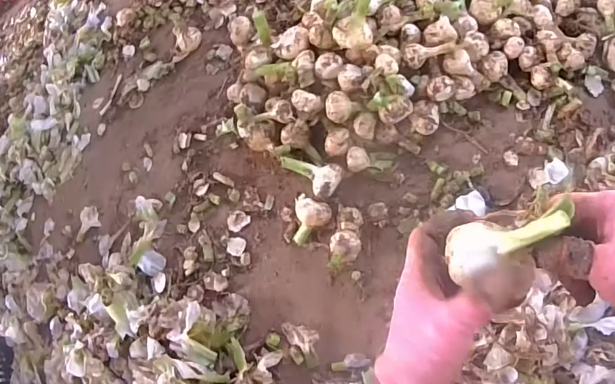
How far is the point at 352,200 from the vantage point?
2.459 ft

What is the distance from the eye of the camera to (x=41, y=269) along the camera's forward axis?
92.4 cm

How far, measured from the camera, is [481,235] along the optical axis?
27.5 cm

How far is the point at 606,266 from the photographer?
214 mm

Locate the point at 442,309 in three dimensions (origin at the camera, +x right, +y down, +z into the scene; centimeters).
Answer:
(8.0, 7.2, 25.0)

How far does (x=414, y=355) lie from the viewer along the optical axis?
0.246m

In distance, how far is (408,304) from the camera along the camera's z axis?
0.269 m

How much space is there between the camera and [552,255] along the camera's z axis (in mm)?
249

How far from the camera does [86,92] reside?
105.2 centimetres

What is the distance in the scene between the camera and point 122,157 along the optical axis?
935mm

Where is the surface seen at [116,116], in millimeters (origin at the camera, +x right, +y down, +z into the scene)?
(-467, -180, 979)

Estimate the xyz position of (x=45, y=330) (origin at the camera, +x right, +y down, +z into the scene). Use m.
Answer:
(-0.637, 0.305, 0.868)
